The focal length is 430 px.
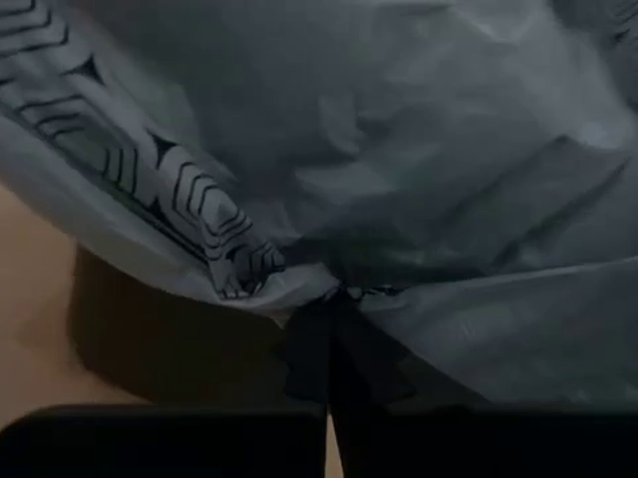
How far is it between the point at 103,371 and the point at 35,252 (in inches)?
3.43

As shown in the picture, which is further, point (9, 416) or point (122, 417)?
point (9, 416)

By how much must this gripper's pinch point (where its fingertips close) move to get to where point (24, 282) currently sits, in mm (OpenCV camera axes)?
(-178, 6, 134)

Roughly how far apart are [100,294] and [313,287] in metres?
0.22

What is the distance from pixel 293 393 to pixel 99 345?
0.23 metres

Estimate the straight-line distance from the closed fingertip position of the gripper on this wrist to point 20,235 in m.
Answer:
0.24

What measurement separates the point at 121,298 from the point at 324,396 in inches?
9.75

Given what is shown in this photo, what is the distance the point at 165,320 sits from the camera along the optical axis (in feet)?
0.91

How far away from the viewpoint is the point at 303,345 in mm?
77

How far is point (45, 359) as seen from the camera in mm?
228

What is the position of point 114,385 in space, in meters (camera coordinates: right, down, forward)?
(-0.119, 0.086, 0.241)

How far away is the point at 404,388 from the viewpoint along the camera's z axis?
0.06 m

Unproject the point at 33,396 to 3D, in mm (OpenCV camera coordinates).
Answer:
(-151, 84, 215)

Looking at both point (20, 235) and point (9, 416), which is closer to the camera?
point (9, 416)

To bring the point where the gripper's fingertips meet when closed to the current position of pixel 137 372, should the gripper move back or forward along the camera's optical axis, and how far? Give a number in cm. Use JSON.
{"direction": "forward", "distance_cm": 14.1}

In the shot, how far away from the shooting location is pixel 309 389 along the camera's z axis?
62mm

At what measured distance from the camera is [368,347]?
77mm

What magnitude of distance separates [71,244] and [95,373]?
88 mm

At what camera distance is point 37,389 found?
218 millimetres

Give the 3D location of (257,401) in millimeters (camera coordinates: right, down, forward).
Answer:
(-8, 22, 57)

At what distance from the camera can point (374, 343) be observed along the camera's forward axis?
3.12 inches

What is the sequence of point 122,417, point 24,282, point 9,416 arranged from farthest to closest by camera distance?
point 24,282 → point 9,416 → point 122,417

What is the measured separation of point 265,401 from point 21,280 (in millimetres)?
252

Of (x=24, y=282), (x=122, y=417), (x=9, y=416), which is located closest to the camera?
(x=122, y=417)

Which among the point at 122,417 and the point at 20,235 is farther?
the point at 20,235

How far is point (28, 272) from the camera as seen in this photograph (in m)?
0.25
